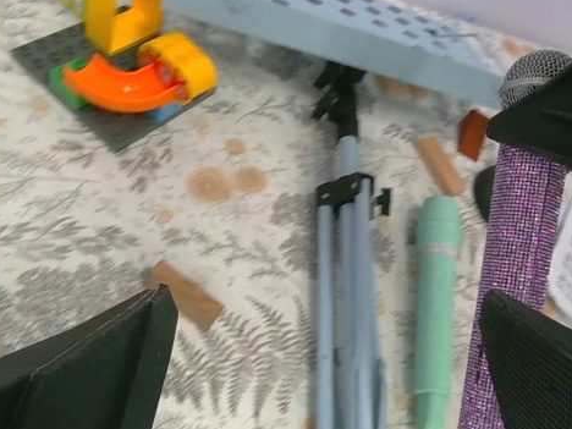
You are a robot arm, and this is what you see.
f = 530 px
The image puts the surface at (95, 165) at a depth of 46 cm.
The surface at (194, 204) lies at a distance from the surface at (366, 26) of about 30 cm.
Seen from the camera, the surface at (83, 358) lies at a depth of 10 cm.
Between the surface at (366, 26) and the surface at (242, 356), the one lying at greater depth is the surface at (366, 26).
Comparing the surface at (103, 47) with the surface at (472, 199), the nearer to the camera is the surface at (103, 47).
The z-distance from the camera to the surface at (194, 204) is 47 cm.
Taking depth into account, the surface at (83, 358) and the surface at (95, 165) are 39 cm apart.
